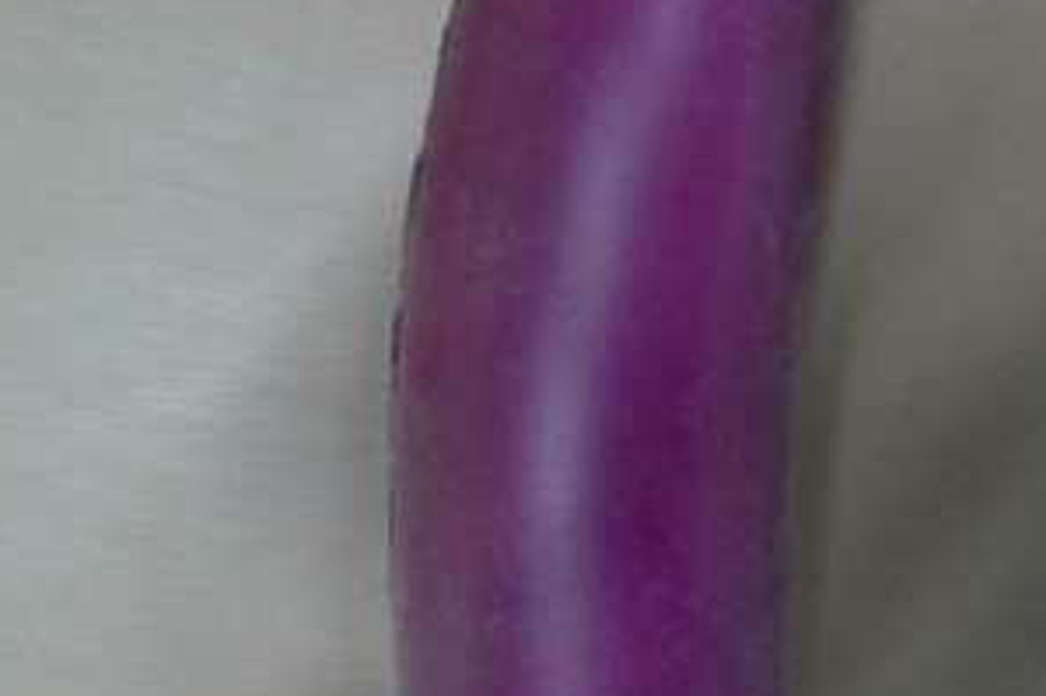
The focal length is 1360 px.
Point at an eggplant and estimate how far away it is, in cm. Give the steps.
Pixel: (606, 243)
Endpoints: (392, 385), (787, 413)
Size in pixels = sqrt((787 - 392)^2 + (413 - 385)^2) = 396 px
True size ≈ 3.6 cm
Distance = focal length * true size / size in pixels = 1360 * 3.6 / 396 = 12.4 cm
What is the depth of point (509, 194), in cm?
11.5
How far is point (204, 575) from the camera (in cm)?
15.4
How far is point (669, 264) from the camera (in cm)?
11.4
